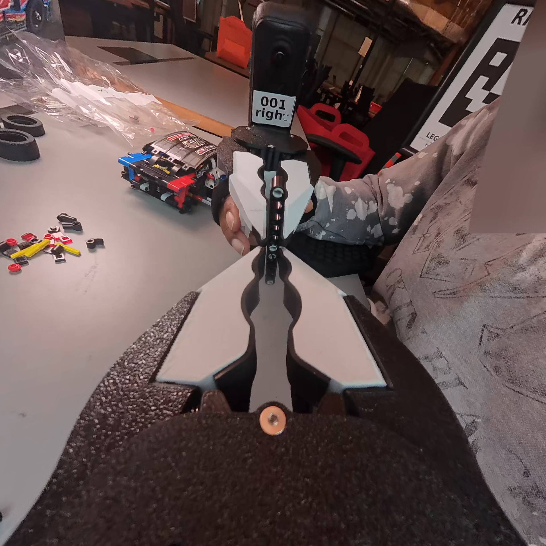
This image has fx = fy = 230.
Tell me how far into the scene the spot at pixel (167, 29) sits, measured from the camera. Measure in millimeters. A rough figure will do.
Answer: around 3359 mm
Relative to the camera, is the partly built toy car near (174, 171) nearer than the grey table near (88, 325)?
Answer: nope
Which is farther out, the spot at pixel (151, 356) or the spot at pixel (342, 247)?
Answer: the spot at pixel (342, 247)
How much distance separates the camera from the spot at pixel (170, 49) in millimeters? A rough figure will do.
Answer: around 1152 mm
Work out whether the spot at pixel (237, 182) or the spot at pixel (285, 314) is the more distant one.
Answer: the spot at pixel (285, 314)
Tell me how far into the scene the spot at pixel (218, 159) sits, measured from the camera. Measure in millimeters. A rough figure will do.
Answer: around 186 mm
